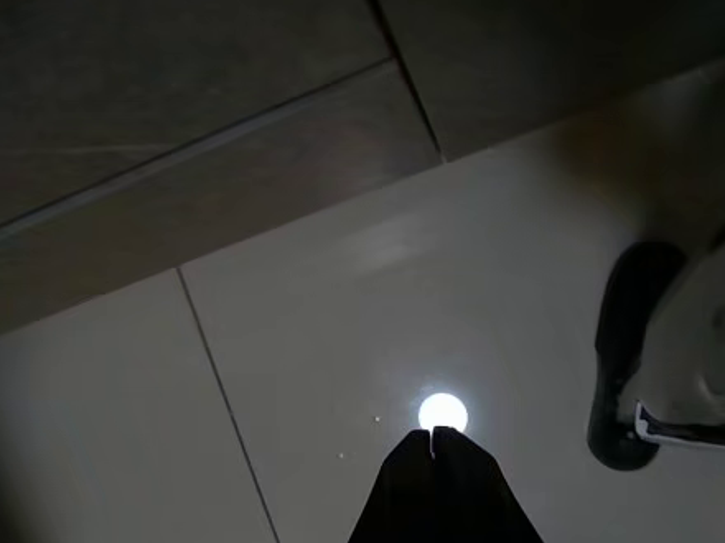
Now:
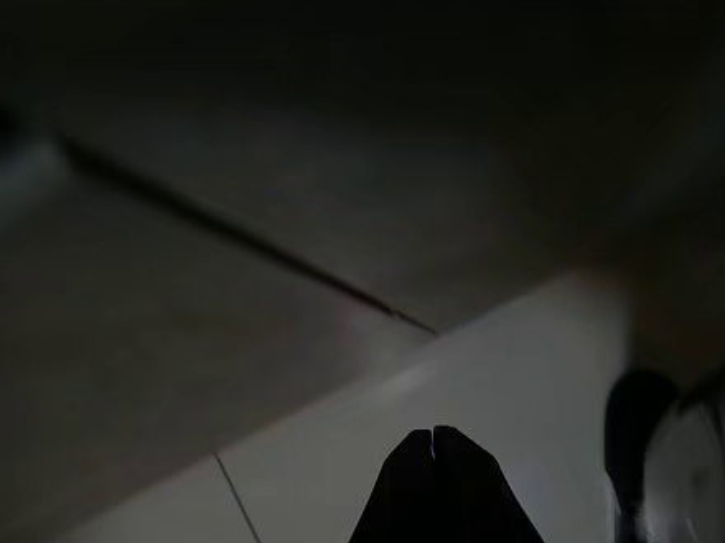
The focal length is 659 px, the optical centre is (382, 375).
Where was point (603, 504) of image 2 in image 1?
[587, 385]
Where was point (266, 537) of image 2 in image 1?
[224, 367]
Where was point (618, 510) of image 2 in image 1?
[602, 390]
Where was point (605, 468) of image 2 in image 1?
[595, 344]
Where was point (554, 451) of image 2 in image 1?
[547, 314]
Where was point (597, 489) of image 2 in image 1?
[585, 361]
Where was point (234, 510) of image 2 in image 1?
[193, 335]
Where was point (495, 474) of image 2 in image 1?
on the gripper
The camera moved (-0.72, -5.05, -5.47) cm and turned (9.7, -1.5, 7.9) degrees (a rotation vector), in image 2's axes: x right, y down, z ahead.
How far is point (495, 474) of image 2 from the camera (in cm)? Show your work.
In image 1: it moves with the camera, so can't triangulate
Depth by eye ≈ 8.8 cm
